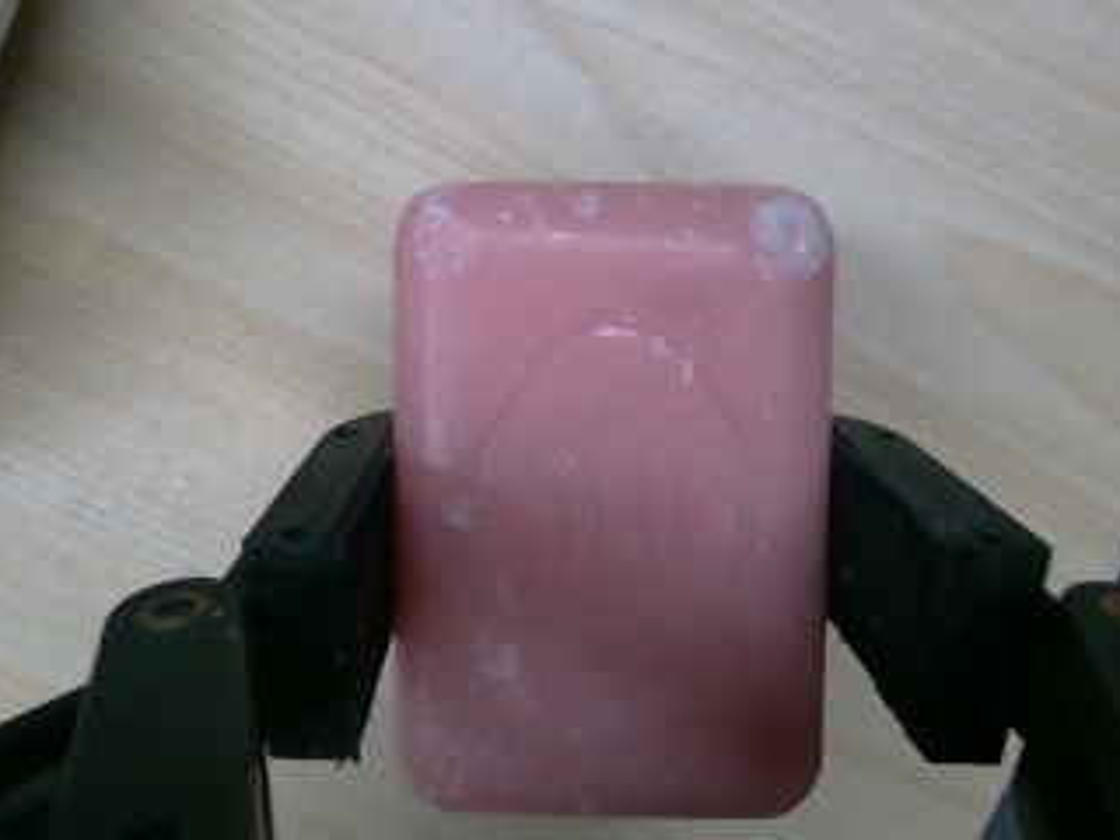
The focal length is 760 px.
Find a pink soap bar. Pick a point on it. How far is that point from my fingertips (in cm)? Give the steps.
Where the fingertips would meet: pixel (597, 463), depth ≈ 11.2 cm
Pink soap bar: pixel (614, 306), depth ≈ 8.0 cm
Forward = object depth - fingertip depth = 8.0 - 11.2 = -3.2 cm
Right of the fingertips ≈ -0.1 cm
Down from the fingertips ≈ -1.8 cm
Distance = sqrt(forward^2 + right^2 + down^2) = sqrt((-3.2)^2 + (-0.1)^2 + (-1.8)^2) = 3.7 cm
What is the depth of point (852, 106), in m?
0.14
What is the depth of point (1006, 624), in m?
0.07
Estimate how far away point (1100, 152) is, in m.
0.14
